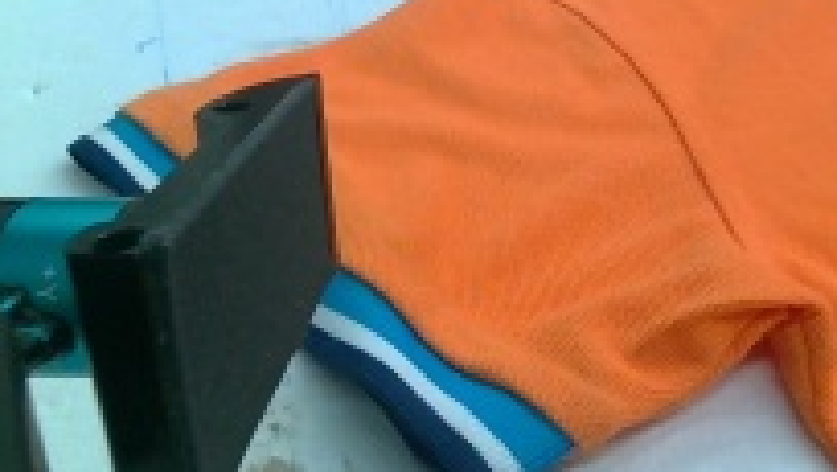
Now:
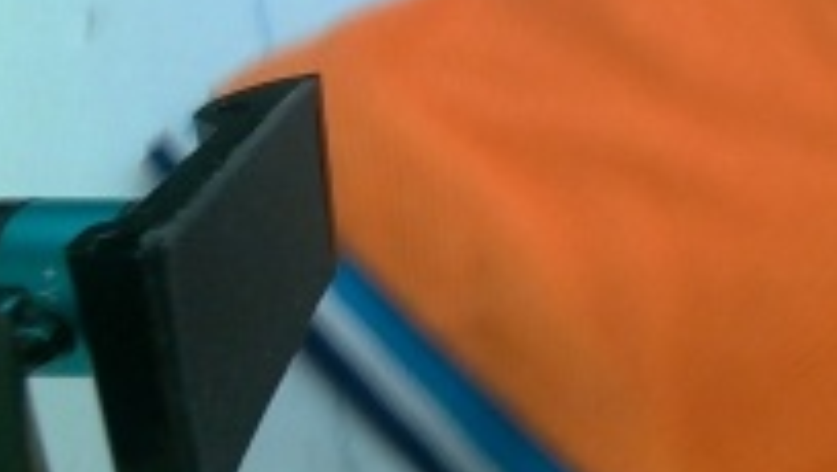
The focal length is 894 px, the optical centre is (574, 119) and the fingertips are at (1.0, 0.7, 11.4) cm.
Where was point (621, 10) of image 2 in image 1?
[437, 59]
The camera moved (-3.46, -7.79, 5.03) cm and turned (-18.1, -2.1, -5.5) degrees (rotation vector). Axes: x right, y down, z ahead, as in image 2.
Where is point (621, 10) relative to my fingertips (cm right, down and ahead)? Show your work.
Same point in image 1: (437, 59)
Lens distortion: small
Without the rotation = (437, 59) rotated by (18.1, 2.1, 5.5) degrees = (482, -252)
Parallax in y = -252 - 10 = -262 px
Pixels from centre = -252 - 119 = -371 px
Depth = (focal length * move down - pixels from centre * move ahead) / parallax = (894 * (-7.79) - (-371) * 5.03) / (-262) = (-6964.26 - (-1866.13)) / (-262) = -5098.13 / (-262) = 19.5 cm
Right of the camera = (x - centre x) * depth / focal length = (621 - 574) * 19.5 / 894 = 1.0 cm
Down from the camera = (y - centre y) * depth / focal length = (10 - 119) * 19.5 / 894 = -2.4 cm
From the fingertips = (right, down, depth) - fingertips = (1.0, -2.4, 19.5) - (1.0, 0.7, 11.4) = (0.0, -3.1, 8.1) cm
Would closing now pinch that exact spot? no
